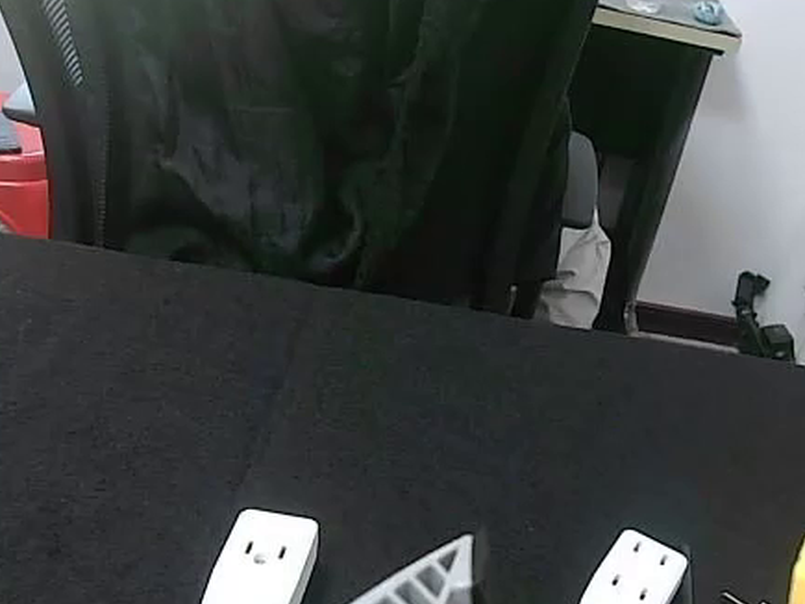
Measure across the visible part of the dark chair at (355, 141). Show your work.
Real span ≈ 38.7 cm
Edge pixels: (45, 141), (567, 141)
Span in the image = 567 − 45 = 522 px
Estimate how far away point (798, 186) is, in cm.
143.4
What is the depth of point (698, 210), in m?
1.493
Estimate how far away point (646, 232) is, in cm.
148.1
